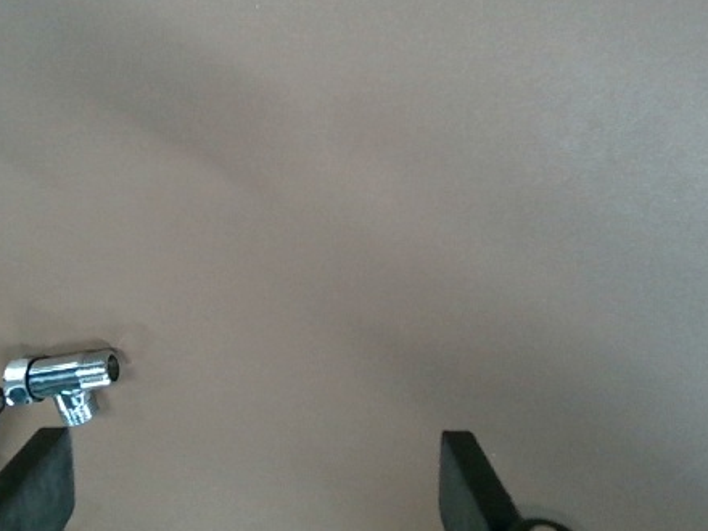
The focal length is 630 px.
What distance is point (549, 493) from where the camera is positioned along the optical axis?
360 mm

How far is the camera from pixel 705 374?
0.328 meters

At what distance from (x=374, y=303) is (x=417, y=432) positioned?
8.0cm

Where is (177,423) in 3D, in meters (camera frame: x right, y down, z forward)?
(-0.099, 0.089, 0.349)

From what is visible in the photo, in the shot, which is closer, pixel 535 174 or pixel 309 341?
pixel 535 174

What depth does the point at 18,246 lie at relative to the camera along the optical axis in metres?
0.308

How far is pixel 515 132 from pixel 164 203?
16.7cm

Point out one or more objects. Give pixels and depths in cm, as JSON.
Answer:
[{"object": "chrome fitting", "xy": [60, 374], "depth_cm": 31.7}]

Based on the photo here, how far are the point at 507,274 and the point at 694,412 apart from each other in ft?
0.407

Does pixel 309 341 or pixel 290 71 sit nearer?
pixel 290 71

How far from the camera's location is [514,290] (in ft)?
1.022

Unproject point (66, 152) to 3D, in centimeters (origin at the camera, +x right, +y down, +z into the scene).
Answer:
(-13.9, -5.5, 28.7)

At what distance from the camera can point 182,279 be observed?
313 millimetres

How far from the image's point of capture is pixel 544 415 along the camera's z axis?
34.0 centimetres

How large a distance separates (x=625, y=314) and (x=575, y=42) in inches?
5.23

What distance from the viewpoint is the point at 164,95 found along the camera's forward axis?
10.88 inches

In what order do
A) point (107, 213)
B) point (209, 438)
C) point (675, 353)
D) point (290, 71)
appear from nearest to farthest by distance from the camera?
1. point (290, 71)
2. point (107, 213)
3. point (675, 353)
4. point (209, 438)

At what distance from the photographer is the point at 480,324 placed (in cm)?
31.9
